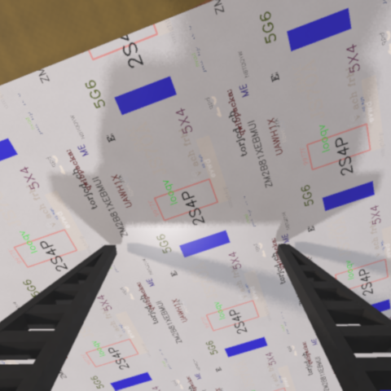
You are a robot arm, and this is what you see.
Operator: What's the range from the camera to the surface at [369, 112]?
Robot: 3.6 inches
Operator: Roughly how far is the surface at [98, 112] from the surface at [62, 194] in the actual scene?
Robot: 1.4 inches
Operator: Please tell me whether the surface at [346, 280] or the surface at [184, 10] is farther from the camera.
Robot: the surface at [346, 280]
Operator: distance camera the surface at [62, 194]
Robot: 4.0 inches
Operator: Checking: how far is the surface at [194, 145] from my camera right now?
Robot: 3.8 inches
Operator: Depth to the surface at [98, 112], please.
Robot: 3.6 inches
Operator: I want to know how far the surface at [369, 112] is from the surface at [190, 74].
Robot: 2.6 inches
